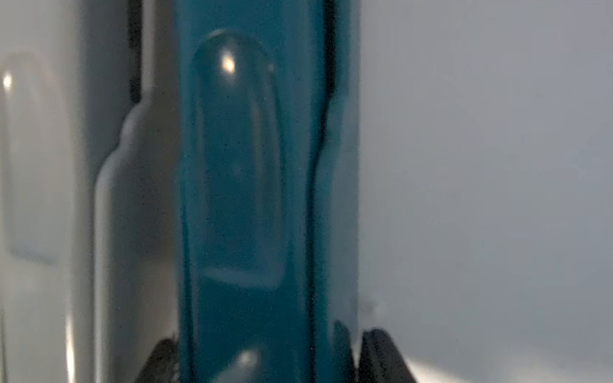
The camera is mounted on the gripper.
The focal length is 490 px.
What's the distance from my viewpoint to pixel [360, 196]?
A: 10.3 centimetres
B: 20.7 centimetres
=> A
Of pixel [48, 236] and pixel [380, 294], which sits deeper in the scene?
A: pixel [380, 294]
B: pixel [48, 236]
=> A
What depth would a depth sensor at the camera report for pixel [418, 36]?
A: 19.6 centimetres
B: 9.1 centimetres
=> B
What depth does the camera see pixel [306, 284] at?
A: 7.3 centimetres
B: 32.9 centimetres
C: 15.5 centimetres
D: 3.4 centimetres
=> A
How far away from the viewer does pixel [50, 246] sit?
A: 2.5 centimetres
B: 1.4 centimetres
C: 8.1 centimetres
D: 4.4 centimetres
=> C
